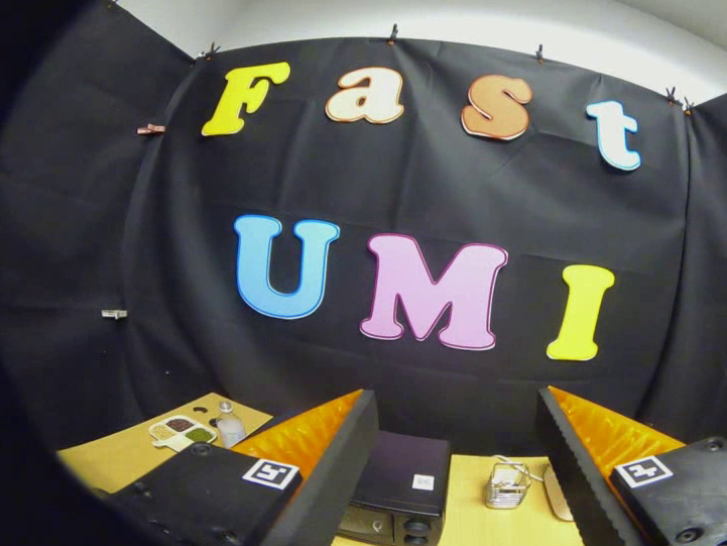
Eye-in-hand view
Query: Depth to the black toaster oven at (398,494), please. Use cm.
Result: 36.5
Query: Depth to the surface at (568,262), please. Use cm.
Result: 73.3
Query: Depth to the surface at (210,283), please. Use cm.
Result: 97.1
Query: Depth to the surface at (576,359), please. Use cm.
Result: 72.6
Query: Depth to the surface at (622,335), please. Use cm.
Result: 69.4
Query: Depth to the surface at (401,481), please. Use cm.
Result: 39.5
